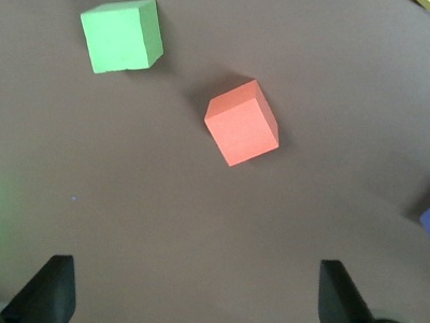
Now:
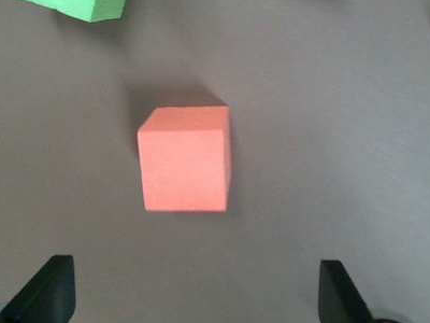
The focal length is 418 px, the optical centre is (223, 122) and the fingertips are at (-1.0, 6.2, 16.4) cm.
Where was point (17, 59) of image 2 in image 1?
[115, 108]
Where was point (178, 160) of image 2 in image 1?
[236, 127]
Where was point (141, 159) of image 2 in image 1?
[214, 136]
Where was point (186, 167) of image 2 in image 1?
[243, 129]
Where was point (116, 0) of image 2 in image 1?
[157, 45]
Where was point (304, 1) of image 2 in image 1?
out of view
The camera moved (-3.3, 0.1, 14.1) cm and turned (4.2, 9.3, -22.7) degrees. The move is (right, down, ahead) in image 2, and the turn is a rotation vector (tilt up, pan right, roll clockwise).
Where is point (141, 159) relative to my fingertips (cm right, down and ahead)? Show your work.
In image 1: (214, 136)
Lens distortion: small
With the camera's turn undone = (214, 136) rotated by (-4.2, -9.3, 22.7) degrees = (136, 148)
Shift in y = 148 - 159 = -11 px
Pixels from centre = 148 - 122 = 26 px
Depth = (focal length * move down - pixels from centre * move ahead) / shift = (418 * 0.1 - 26 * 14.1) / (-11) = (41.8 - 366.6) / (-11) = -324.8 / (-11) = 29.5 cm
Right of the camera = (x - centre x) * depth / focal length = (141 - 223) * 29.5 / 418 = -5.8 cm
Down from the camera = (y - centre y) * depth / focal length = (159 - 122) * 29.5 / 418 = 2.6 cm
From the fingertips = (right, down, depth) - fingertips = (-5.8, 2.6, 29.5) - (-1.0, 6.2, 16.4) = (-4.8, -3.6, 13.1) cm
If I closed now, would that point be between the fingertips? no
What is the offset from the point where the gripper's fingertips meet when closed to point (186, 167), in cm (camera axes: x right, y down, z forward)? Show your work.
In image 1: (243, 129)
Lens distortion: small
With the camera's turn undone = (243, 129) rotated by (-4.2, -9.3, 22.7) degrees = (166, 153)
Shift in x = 166 - 186 = -20 px
Pixels from centre = 166 - 223 = -57 px
Depth = (focal length * move right - pixels from centre * move ahead) / shift = (418 * (-3.3) - (-57) * 14.1) / (-20) = (-1379.4 - (-803.7)) / (-20) = -575.7 / (-20) = 28.8 cm
Right of the camera = (x - centre x) * depth / focal length = (186 - 223) * 28.8 / 418 = -2.5 cm
Down from the camera = (y - centre y) * depth / focal length = (167 - 122) * 28.8 / 418 = 3.1 cm
From the fingertips = (right, down, depth) - fingertips = (-2.5, 3.1, 28.8) - (-1.0, 6.2, 16.4) = (-1.5, -3.1, 12.4) cm
If I closed now, would that point be between the fingertips? no
